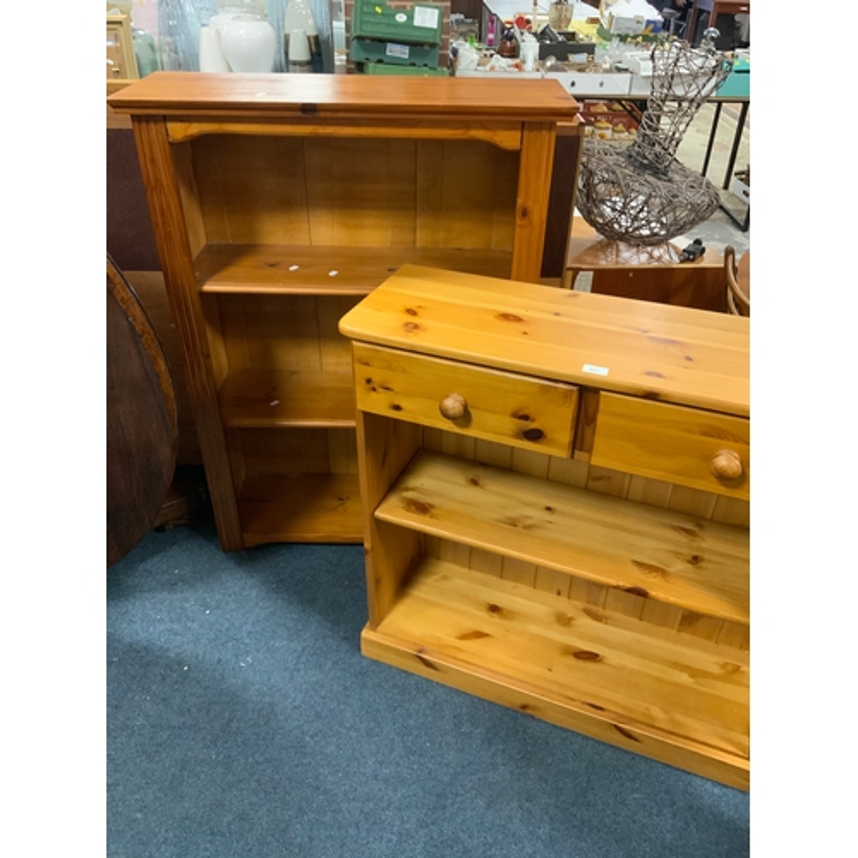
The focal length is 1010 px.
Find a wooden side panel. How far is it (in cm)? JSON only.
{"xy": [189, 320], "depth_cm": 213.1}
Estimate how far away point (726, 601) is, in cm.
184.6
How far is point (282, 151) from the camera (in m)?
2.150
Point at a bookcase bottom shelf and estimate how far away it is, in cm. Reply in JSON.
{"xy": [575, 668], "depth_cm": 212.2}
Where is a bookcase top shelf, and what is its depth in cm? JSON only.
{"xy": [345, 96], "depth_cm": 190.2}
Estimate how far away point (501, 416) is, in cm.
175.7
